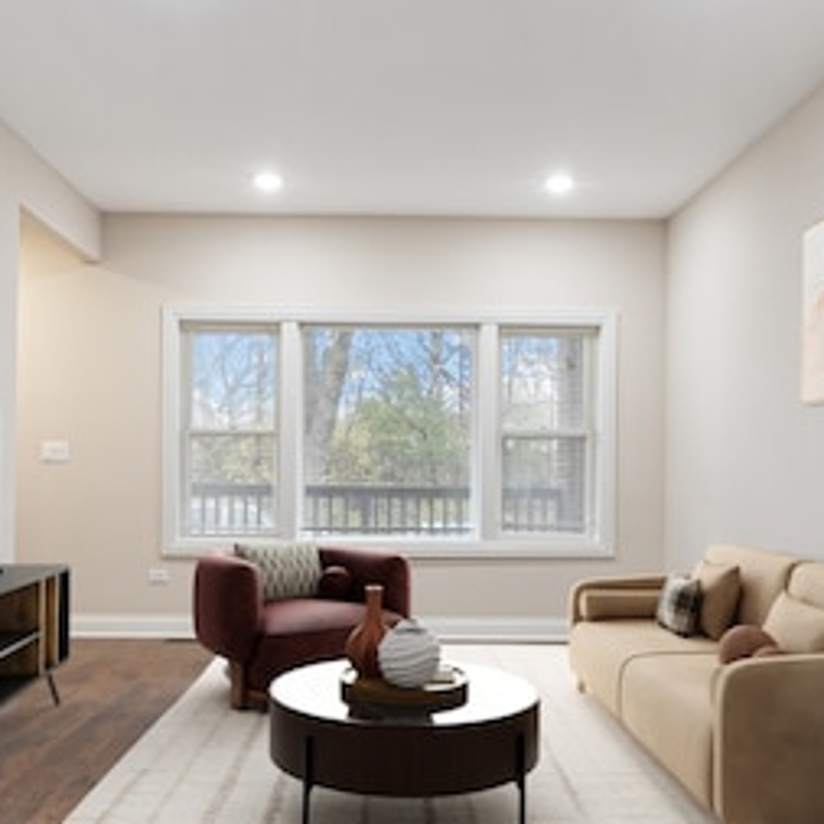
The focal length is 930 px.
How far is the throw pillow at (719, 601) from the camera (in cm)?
436.3
